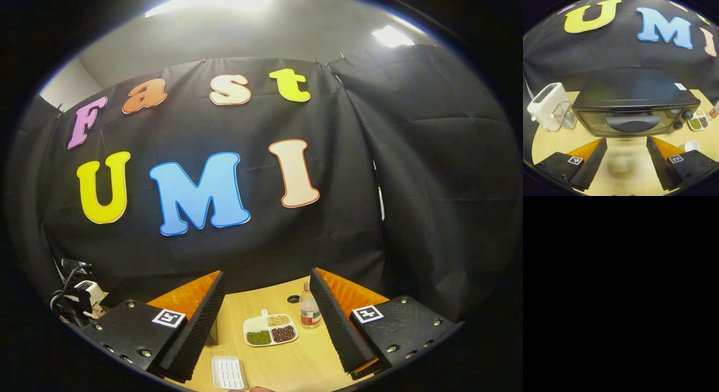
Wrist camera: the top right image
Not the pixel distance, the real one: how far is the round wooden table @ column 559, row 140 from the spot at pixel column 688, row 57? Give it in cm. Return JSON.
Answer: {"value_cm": 86.7}
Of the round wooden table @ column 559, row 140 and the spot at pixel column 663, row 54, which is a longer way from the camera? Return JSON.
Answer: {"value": "spot at pixel column 663, row 54"}
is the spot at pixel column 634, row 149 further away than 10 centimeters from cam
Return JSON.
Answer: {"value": true}
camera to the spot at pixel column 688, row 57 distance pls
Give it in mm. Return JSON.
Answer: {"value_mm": 394}
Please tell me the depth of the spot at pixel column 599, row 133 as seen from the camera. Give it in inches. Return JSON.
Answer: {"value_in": 9.3}
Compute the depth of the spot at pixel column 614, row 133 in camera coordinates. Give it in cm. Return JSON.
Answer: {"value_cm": 23.5}
